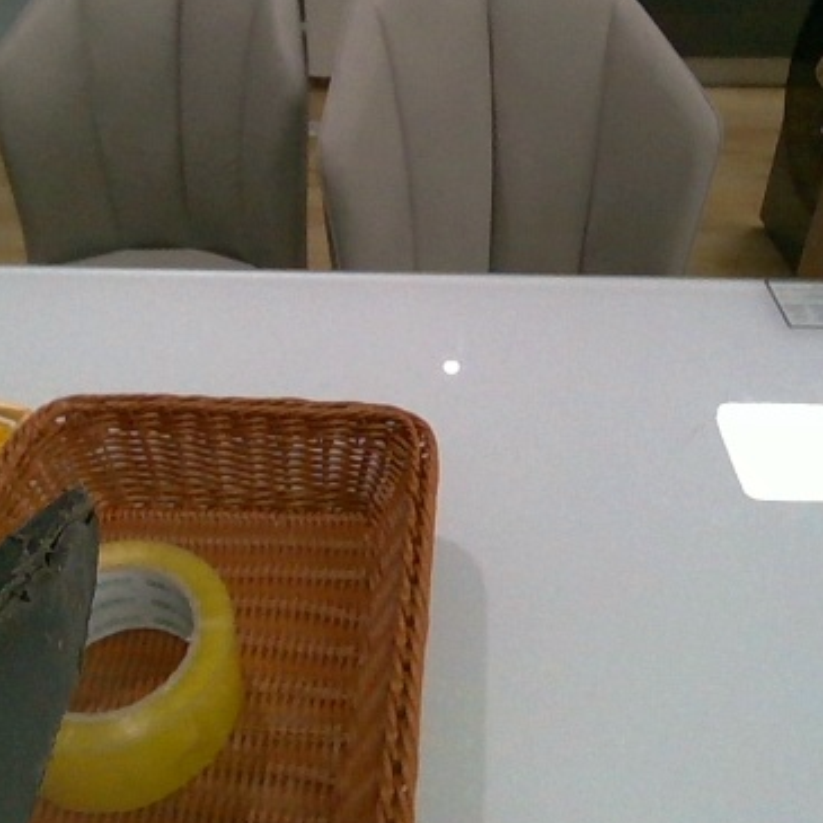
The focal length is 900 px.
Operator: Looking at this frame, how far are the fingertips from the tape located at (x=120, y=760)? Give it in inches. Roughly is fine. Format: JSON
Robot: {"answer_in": 13}
